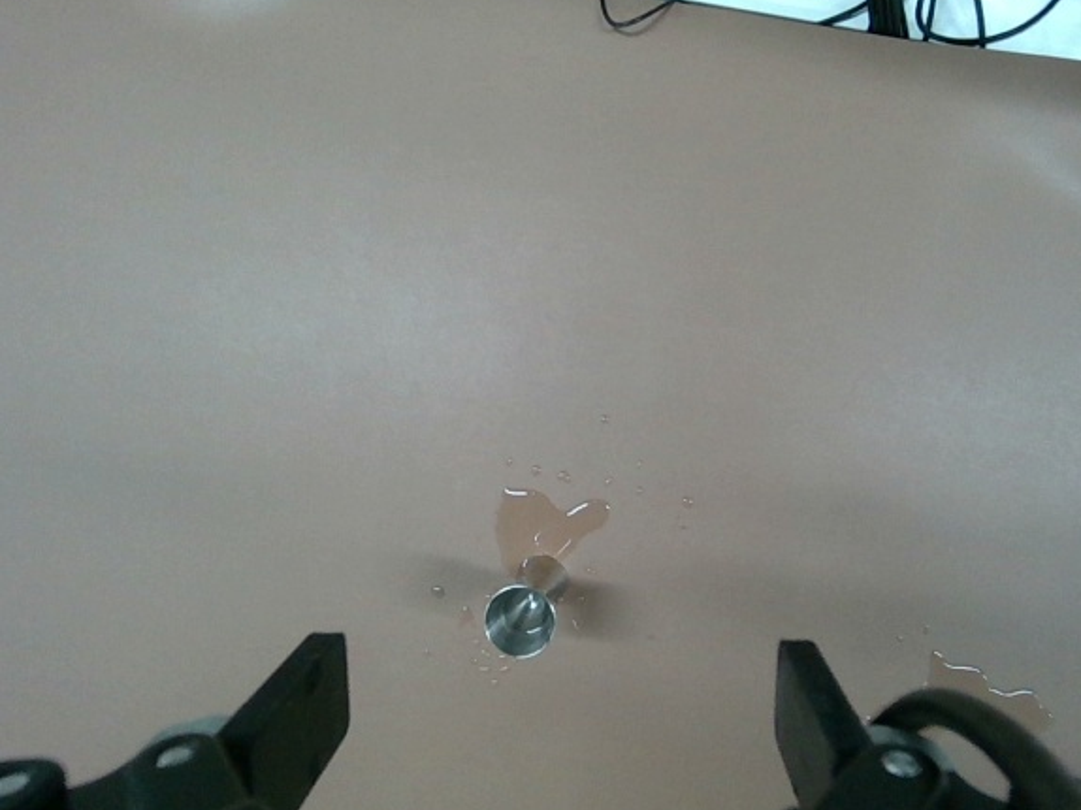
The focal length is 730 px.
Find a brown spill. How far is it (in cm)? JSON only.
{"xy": [1019, 703], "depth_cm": 58.9}
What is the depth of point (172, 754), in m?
0.10
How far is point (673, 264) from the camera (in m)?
0.60
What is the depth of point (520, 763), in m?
0.60
